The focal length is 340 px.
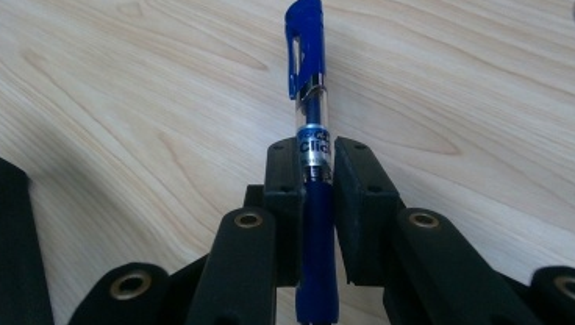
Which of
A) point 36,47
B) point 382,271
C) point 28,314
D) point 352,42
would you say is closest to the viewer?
point 382,271

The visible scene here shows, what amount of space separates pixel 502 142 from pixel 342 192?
0.093m

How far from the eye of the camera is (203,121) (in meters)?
0.165

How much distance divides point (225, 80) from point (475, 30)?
0.418 feet

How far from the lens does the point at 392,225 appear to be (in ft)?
0.242

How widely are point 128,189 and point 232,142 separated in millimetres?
52

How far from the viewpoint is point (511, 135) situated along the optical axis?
14.3cm

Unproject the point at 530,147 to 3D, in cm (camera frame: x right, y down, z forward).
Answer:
(10.0, -0.6, 14.0)

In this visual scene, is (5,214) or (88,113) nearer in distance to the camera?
(5,214)

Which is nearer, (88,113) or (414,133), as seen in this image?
(414,133)

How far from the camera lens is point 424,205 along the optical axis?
0.448ft

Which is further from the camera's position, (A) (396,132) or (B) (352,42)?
(B) (352,42)

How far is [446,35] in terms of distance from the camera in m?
0.168

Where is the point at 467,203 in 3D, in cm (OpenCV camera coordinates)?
(7.1, 1.6, 13.5)

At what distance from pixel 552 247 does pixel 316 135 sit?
0.097m

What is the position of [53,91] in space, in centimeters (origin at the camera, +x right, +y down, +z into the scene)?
(-13.1, -4.0, 18.6)

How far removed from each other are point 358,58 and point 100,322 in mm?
154

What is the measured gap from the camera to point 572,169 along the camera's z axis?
13.5 centimetres

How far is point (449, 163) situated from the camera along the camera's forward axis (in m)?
0.142

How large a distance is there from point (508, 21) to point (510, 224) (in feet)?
0.339

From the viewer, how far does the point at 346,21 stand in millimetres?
179

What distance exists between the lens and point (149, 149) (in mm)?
163

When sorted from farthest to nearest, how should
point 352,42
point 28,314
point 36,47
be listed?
point 36,47 > point 352,42 > point 28,314
